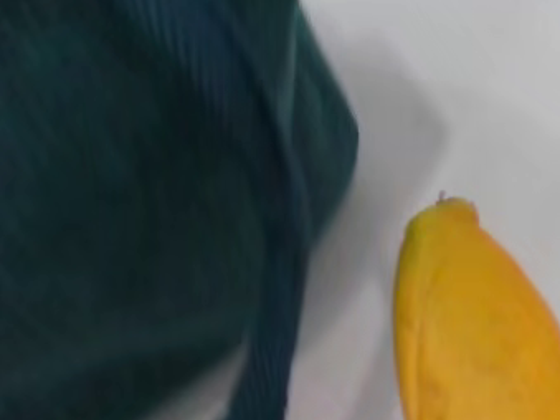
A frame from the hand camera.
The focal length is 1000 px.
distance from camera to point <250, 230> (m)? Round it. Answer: 0.27 metres.
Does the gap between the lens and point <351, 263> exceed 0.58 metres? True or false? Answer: False.
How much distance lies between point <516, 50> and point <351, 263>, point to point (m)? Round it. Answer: 0.11 metres.
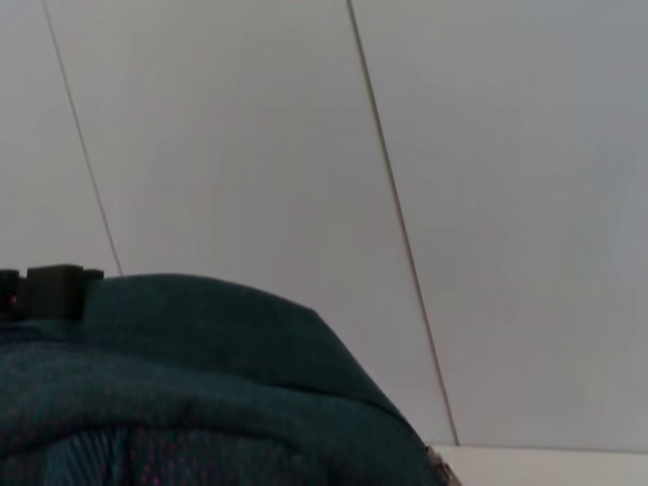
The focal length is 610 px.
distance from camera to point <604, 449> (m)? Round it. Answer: 0.43 metres.
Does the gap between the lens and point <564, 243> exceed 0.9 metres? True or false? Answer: False.
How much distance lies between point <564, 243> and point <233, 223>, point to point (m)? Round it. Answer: 0.32 metres.
